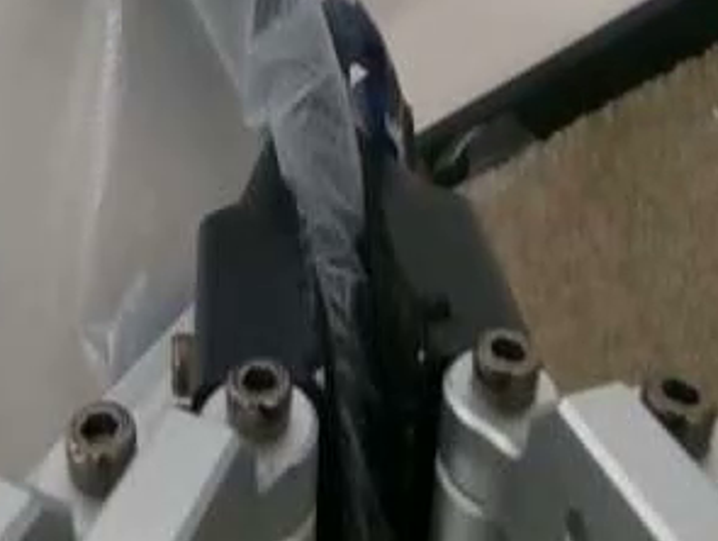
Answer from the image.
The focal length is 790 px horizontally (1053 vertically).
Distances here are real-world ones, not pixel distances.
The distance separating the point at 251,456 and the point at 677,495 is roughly 3.8 centimeters.
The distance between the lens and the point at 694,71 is 54.4 centimeters.
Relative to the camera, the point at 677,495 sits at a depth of 7.4 centimeters.
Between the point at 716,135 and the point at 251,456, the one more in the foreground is the point at 251,456.
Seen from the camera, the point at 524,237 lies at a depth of 56.4 centimeters.
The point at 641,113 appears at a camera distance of 55.3 centimeters.
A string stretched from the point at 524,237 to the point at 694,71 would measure 13.3 centimeters.
